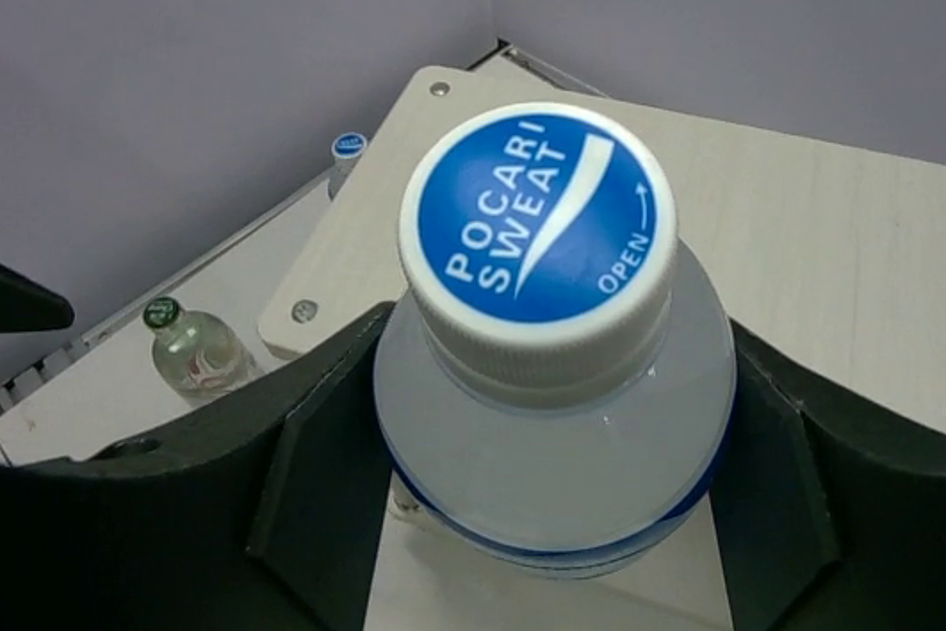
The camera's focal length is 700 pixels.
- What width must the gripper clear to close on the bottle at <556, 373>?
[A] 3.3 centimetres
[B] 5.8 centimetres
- [B] 5.8 centimetres
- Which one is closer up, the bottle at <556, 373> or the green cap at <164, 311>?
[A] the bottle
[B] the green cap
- [A] the bottle
